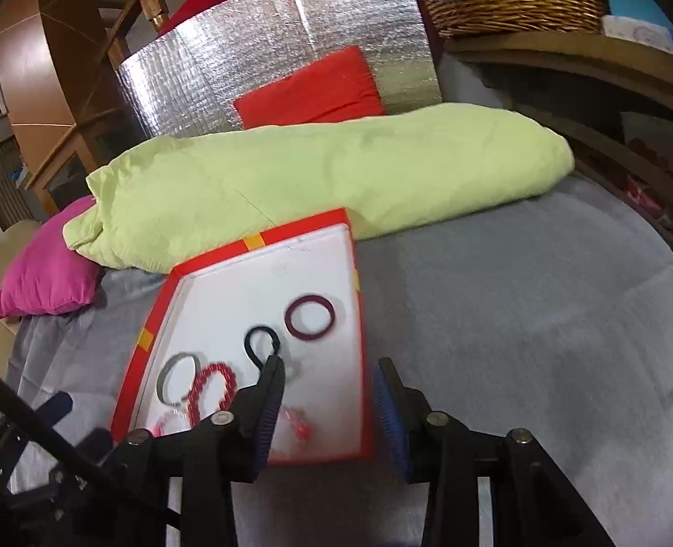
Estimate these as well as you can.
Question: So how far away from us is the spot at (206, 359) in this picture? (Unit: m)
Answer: Roughly 0.26 m.

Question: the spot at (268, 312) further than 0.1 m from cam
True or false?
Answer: True.

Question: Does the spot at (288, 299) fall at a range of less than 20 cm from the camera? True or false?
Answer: False.

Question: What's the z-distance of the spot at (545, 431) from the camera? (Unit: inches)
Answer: Approximately 5 in.

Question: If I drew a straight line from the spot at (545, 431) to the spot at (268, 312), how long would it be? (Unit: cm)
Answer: I get 26 cm.

